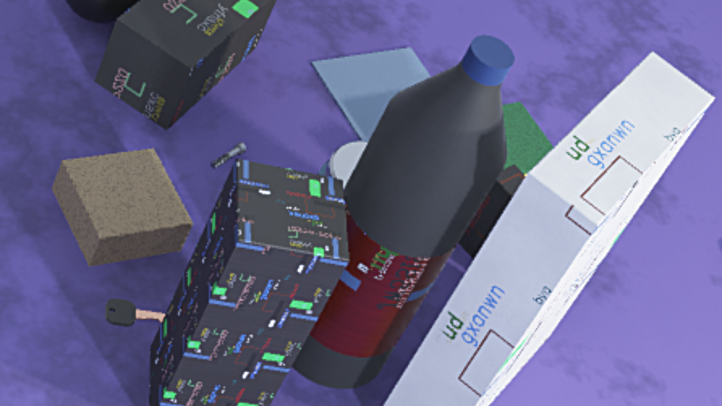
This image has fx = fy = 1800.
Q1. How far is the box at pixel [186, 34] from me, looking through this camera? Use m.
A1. 1.41 m

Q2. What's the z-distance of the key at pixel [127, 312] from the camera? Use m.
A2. 1.30 m

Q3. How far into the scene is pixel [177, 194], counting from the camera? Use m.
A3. 1.35 m

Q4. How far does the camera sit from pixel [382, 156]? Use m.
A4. 1.18 m

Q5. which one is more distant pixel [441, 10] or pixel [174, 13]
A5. pixel [441, 10]

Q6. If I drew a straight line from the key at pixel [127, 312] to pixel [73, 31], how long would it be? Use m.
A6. 0.29 m

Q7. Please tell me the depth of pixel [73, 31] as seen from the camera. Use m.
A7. 1.48 m

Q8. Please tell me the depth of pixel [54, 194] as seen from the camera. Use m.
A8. 1.35 m

